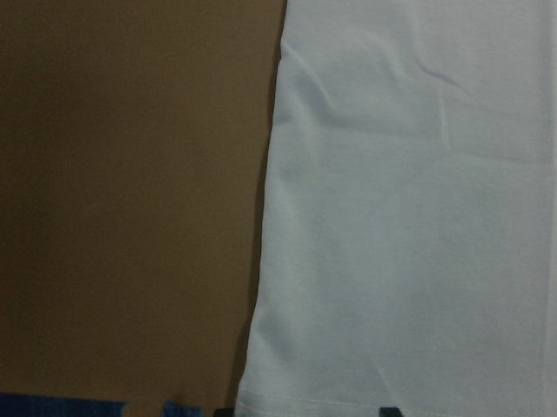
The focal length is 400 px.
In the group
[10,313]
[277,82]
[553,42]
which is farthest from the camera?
[553,42]

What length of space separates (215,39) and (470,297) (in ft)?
0.532

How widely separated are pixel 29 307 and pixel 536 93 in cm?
24.8

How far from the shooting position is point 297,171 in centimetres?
17.6

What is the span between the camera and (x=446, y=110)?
192 mm

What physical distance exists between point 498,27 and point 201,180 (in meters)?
0.167

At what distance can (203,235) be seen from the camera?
168 millimetres

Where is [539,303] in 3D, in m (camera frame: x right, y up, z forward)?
(0.120, -0.043, 0.186)

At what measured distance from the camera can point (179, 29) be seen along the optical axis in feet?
0.584

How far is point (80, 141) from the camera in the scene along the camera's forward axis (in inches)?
6.51

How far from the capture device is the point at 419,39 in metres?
0.195

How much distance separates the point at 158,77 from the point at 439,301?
156 mm

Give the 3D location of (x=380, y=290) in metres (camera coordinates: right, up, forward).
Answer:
(0.044, -0.035, 0.175)

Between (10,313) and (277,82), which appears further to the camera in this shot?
(277,82)

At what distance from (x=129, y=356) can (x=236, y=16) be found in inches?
5.98

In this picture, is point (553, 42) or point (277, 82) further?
point (553, 42)

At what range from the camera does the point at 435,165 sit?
187mm

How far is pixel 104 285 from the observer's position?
0.159 m

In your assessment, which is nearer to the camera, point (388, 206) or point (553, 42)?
point (388, 206)

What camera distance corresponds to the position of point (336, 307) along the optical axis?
0.561 ft

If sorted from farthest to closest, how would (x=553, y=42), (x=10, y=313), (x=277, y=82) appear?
(x=553, y=42) > (x=277, y=82) > (x=10, y=313)

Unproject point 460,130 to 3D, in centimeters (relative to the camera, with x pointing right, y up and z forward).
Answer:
(8.6, 3.8, 19.2)

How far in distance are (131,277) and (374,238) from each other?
10.3 cm
